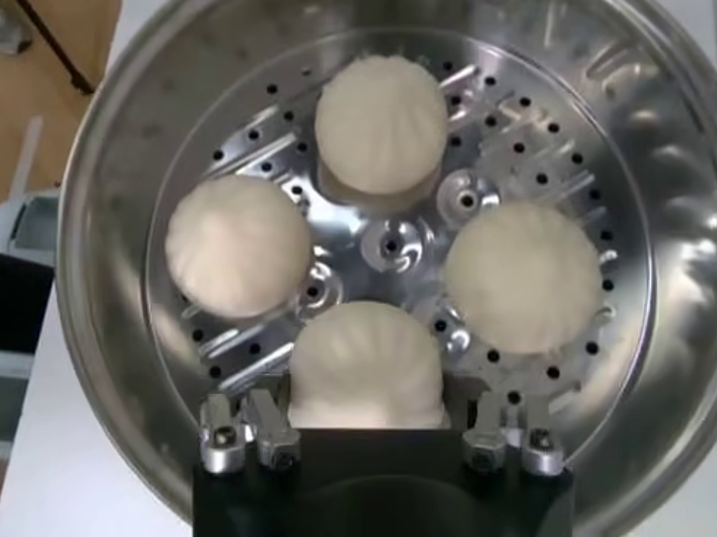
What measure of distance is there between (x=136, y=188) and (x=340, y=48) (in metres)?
0.152

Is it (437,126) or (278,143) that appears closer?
(437,126)

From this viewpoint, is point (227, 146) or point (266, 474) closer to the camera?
point (266, 474)

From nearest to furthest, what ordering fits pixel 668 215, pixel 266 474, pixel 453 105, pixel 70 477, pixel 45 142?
pixel 266 474 → pixel 668 215 → pixel 453 105 → pixel 70 477 → pixel 45 142

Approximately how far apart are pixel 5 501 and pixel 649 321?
0.493 m

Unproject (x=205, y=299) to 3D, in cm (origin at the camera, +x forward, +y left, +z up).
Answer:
(24.1, 7.7, -1.6)

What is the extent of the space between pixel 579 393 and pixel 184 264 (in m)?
0.209

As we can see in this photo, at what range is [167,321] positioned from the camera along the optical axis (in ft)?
0.868

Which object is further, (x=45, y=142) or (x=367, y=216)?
(x=45, y=142)

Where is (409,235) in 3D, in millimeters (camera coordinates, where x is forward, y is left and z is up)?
(276, -29, 19)

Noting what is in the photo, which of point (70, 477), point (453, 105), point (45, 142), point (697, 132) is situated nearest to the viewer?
point (697, 132)

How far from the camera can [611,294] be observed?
10.20 inches

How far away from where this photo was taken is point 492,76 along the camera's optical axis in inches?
11.60

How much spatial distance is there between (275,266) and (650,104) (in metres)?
0.194

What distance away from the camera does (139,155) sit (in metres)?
0.254

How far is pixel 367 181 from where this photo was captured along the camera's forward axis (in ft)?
0.874

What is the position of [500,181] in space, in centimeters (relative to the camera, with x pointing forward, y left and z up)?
(27.9, -8.1, 4.9)

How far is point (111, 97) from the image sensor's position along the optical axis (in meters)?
0.227

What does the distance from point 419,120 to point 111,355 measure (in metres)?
0.185

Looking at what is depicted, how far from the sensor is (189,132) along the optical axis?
0.288 metres

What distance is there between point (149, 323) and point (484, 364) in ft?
0.598

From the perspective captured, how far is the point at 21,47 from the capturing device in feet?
4.634

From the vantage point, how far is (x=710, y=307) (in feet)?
0.660
